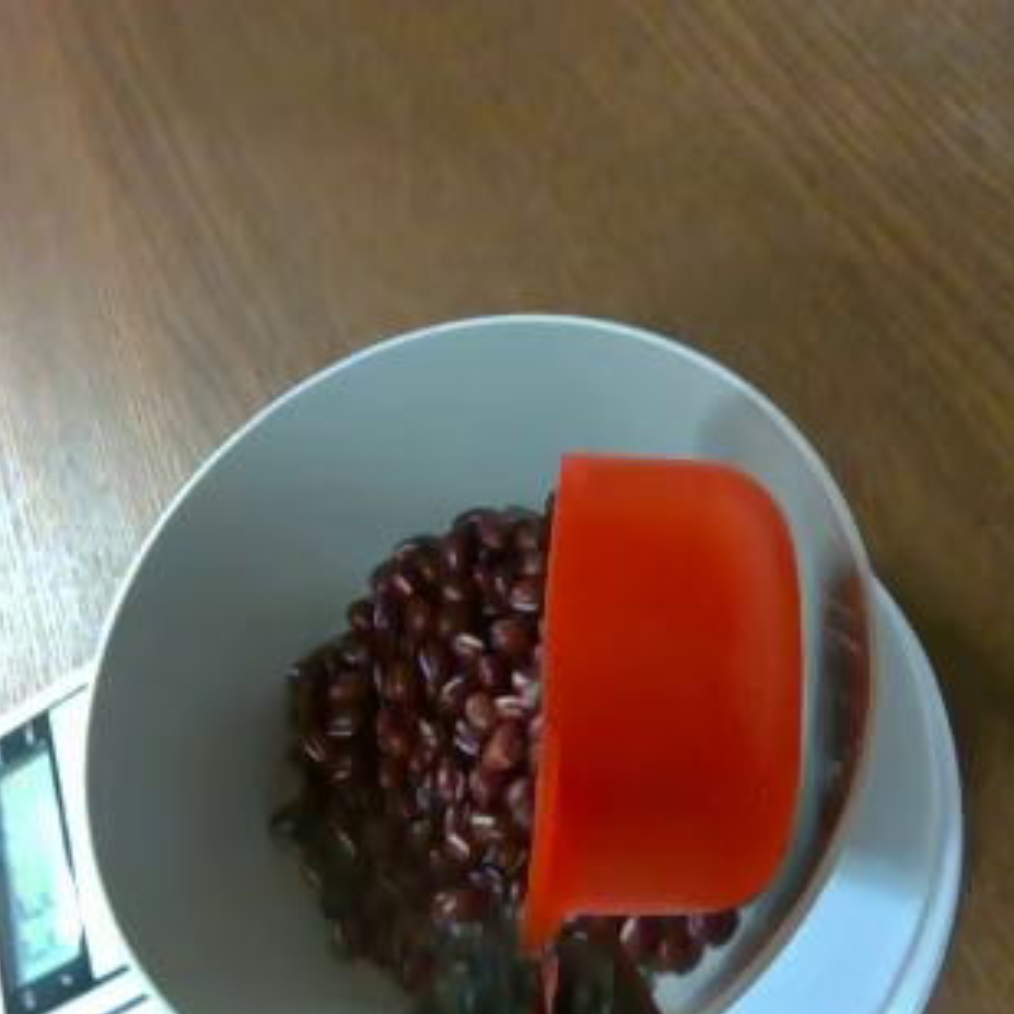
What would the scoop at 674,589 measure tip to tip in mm? Just the number.
=> 51
59mm of clearance, enough for the scoop at 674,589?
=> Yep.
